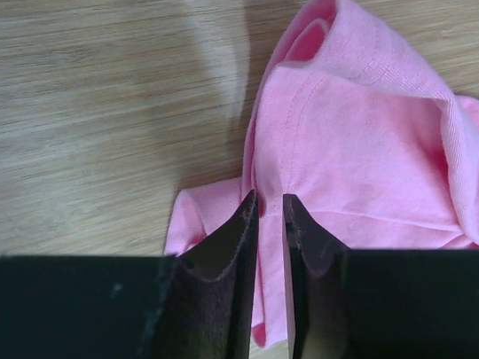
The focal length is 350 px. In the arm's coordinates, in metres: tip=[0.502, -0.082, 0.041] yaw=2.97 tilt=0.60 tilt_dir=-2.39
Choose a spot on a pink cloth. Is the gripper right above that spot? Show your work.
Pink cloth: at (377, 145)
Going straight down, the gripper lands at: (267, 192)
Offset right in the picture ≈ 0.061 m
Offset up in the picture ≈ 0.012 m
Picture right, in the arm's axes = (cos(yaw), sin(yaw)) = (cos(2.97), sin(2.97)) = (-0.985, 0.171)
Picture up, in the arm's axes = (-sin(yaw), cos(yaw)) = (-0.171, -0.985)
Move = offset right · picture right + offset up · picture up = 0.061 · (-0.985, 0.171) + 0.012 · (-0.171, -0.985) = (-0.062, -0.001) m
New position = tip + move = (0.502, -0.082) + (-0.062, -0.001) = (0.440, -0.083) m
Length of the move = √((-0.062)² + (-0.001)²) = 0.062 m
Lined up (within 0.02 m)? 0.062 ≥ 0.02, so no
